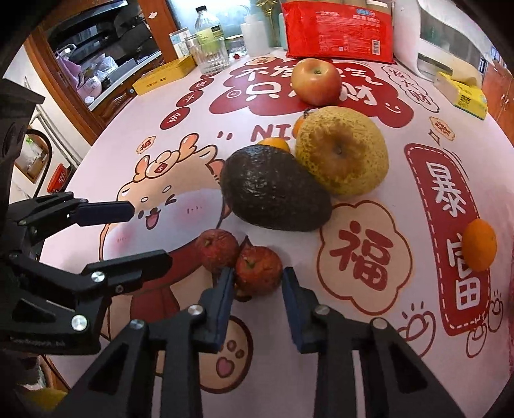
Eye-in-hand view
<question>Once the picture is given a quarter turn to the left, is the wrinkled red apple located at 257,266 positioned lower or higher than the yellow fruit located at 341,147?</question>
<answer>lower</answer>
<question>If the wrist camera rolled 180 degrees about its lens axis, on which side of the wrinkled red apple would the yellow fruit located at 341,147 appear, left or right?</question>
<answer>left</answer>
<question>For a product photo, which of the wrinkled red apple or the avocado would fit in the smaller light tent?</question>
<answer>the wrinkled red apple</answer>
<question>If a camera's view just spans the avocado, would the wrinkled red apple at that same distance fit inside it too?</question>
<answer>yes</answer>
